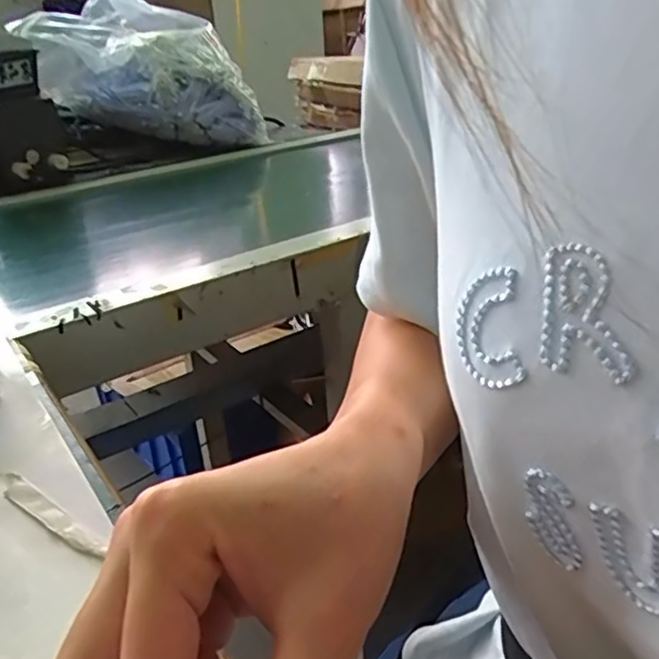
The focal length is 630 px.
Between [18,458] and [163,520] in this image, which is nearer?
[163,520]

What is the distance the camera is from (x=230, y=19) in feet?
8.134

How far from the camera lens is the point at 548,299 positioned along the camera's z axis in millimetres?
163

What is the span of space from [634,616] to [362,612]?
7.2 cm

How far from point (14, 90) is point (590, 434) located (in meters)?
0.962

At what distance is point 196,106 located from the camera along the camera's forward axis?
1.016m

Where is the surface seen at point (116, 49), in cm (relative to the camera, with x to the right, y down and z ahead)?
(-34.6, -45.3, 103.5)

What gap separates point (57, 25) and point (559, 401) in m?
1.104

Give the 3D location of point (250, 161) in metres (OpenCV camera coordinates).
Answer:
(-0.129, -0.274, 1.041)

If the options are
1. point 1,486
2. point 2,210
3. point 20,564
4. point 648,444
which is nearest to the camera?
point 648,444

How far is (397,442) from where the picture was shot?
213mm

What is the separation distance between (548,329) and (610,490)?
0.043 metres

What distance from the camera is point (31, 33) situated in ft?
3.161

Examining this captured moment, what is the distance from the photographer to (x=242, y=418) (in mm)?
852

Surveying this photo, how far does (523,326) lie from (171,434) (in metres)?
0.691

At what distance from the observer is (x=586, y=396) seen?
15.6cm

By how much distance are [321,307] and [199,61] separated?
631 mm

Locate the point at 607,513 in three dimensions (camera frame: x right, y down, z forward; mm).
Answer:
(70, 47, 160)

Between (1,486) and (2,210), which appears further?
(2,210)

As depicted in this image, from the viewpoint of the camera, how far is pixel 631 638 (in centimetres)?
17.0

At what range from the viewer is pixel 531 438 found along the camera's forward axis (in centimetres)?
17.0

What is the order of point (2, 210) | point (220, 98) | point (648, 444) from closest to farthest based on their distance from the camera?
point (648, 444)
point (2, 210)
point (220, 98)

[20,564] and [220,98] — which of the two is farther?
[220,98]
